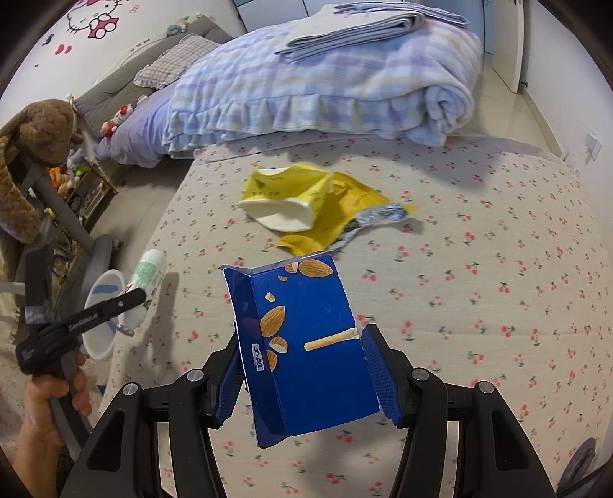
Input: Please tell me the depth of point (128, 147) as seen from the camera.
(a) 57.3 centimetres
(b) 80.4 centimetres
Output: b
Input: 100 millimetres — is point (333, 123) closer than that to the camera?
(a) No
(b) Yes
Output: a
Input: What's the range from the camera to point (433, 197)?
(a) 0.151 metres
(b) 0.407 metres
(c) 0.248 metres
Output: c
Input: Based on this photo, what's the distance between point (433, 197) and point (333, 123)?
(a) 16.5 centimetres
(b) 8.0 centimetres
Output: a
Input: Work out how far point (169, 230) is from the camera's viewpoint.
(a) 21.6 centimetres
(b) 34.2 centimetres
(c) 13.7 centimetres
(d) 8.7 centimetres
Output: b
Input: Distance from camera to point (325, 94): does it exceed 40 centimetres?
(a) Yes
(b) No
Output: b
